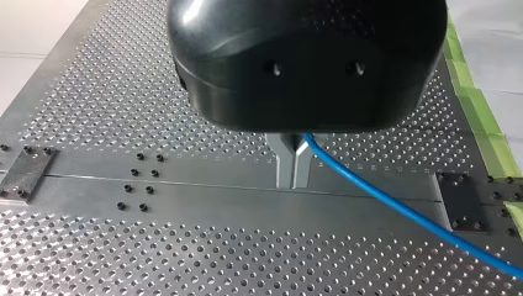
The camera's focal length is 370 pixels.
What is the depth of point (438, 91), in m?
0.696
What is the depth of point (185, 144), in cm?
59.5
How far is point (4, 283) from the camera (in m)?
0.443
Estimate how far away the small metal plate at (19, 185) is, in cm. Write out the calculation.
Physical size ≈ 9.8 cm
Edges: (10, 202), (40, 146)
Size in pixels = √((40 - 10)² + (202 - 146)²) = 64 px
Depth = focal length × physical size / size in pixels = 370 × 9.8 / 64 = 56.7 cm
